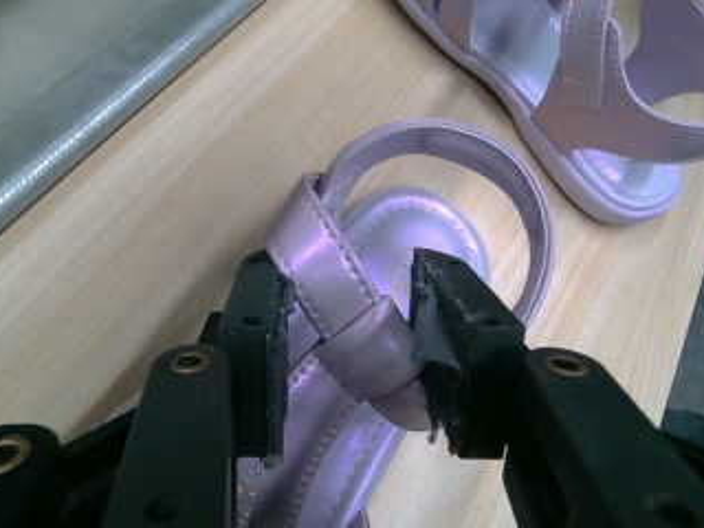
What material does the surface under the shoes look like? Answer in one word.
Wood
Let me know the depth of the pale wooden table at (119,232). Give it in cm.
approximately 14.8 centimeters
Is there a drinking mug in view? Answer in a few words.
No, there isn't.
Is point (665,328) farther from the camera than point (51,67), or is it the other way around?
point (665,328)
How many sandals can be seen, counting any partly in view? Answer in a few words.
Two sandals
